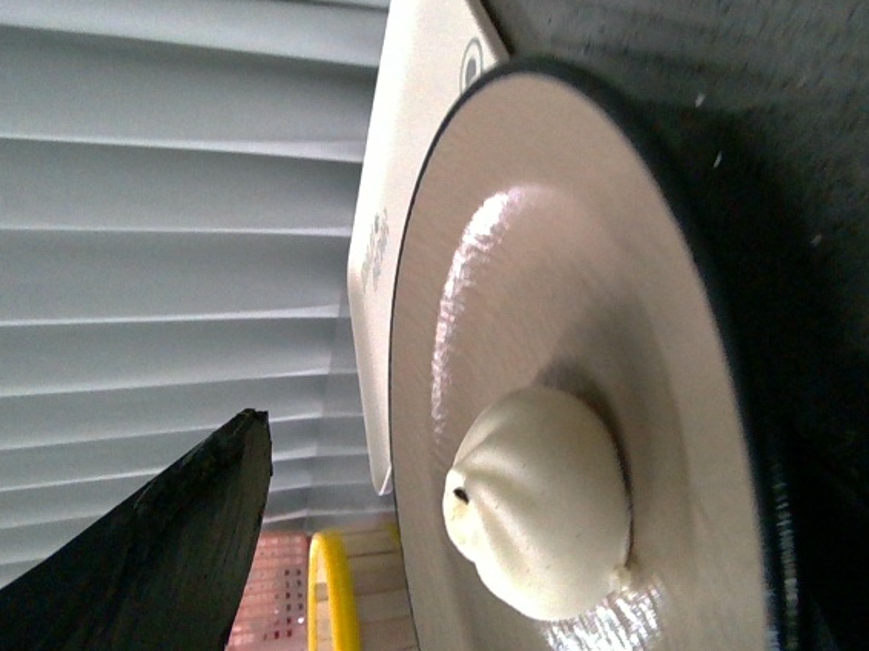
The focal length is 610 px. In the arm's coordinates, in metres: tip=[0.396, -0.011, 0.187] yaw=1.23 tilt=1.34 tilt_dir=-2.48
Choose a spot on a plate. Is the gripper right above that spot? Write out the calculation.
Plate: pixel (550, 272)
Where the gripper would land: (845, 413)
Error right in the image ≈ -0.078 m
Error up in the image ≈ 0.031 m
Image right, in the arm's axes = (cos(yaw), sin(yaw)) = (cos(1.23), sin(1.23)) = (0.334, 0.942)
Image up, in the arm's axes = (-sin(yaw), cos(yaw)) = (-0.942, 0.334)
Move = error right × image right + error up × image up = -0.078 × (0.334, 0.942) + 0.031 × (-0.942, 0.334) = (-0.055, -0.063) m
New position = tip + move = (0.396, -0.011) + (-0.055, -0.063) = (0.341, -0.074) m
Length of the move = √((-0.055)² + (-0.063)²) = 0.084 m
Lined up (within 0.02 m)? 0.084 ≥ 0.02, so no
